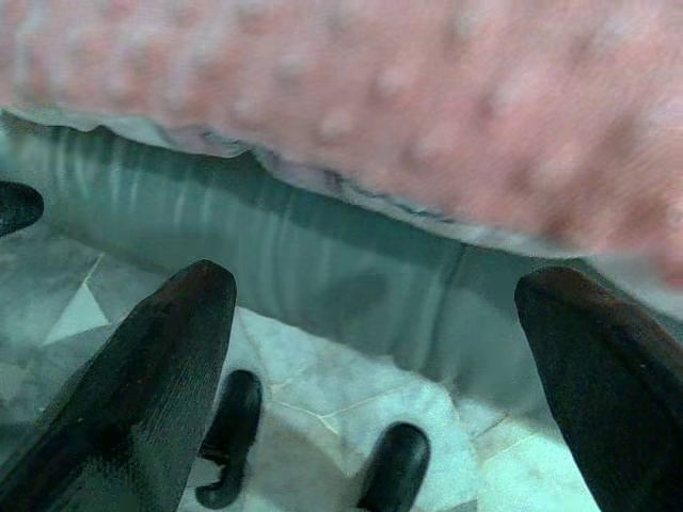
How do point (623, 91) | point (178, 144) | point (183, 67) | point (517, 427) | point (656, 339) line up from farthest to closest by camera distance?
point (517, 427) → point (178, 144) → point (183, 67) → point (623, 91) → point (656, 339)

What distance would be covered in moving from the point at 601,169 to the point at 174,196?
0.19m

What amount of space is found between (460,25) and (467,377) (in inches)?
5.84

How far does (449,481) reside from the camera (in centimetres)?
60.6

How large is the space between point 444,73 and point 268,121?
0.05 metres

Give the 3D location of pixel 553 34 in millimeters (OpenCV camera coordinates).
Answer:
(45, -47, 94)

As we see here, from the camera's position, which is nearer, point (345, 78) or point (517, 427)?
point (345, 78)

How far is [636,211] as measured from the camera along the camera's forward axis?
10.0cm

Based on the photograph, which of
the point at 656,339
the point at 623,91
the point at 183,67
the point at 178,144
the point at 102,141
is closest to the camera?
the point at 656,339

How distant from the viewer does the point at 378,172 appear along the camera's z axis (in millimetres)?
124

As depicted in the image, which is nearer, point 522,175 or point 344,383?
point 522,175

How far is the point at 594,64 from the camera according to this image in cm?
9.3

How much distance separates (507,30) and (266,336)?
2.134 ft

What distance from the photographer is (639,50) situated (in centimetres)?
9.0

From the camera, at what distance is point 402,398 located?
637 mm

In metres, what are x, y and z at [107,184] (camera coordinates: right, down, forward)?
(-0.126, -0.037, 0.232)

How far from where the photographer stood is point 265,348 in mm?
697

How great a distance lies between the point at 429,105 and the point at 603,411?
2.93 inches

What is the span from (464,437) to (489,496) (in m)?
0.08

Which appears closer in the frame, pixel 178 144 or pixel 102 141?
pixel 178 144

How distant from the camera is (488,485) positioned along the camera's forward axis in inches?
23.44

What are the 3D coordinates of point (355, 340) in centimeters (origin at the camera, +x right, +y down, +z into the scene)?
(0.7, 4.3, 21.6)

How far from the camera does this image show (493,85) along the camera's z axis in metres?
0.10
